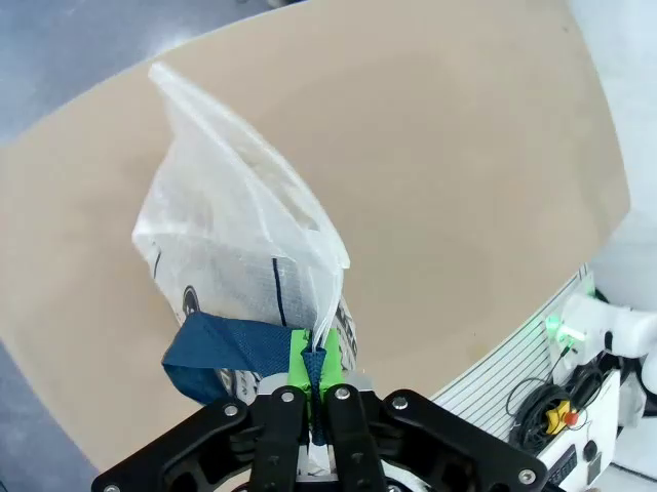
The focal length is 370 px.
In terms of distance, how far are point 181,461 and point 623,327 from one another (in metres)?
0.929

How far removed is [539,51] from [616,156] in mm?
335

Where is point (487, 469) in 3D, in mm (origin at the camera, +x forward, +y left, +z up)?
(70, -37, -51)

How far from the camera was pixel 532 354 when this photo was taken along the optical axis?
84.4cm

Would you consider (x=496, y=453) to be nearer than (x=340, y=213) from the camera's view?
Yes

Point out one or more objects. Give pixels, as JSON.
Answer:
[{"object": "bag", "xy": [231, 231]}]

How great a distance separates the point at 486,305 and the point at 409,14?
0.468 meters

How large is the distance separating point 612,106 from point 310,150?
133.0 cm

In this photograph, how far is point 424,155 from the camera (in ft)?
1.614

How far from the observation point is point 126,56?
110.7 centimetres

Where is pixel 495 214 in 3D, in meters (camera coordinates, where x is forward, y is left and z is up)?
(0.545, -0.263, 0.058)

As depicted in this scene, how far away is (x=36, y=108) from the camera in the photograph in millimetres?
1024

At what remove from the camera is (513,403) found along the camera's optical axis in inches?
33.37

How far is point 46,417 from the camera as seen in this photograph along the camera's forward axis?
119.6cm

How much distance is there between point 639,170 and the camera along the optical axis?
1049 mm

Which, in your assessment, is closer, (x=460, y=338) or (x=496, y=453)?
(x=496, y=453)

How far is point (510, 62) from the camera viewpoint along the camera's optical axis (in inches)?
20.98

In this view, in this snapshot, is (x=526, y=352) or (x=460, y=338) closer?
(x=460, y=338)
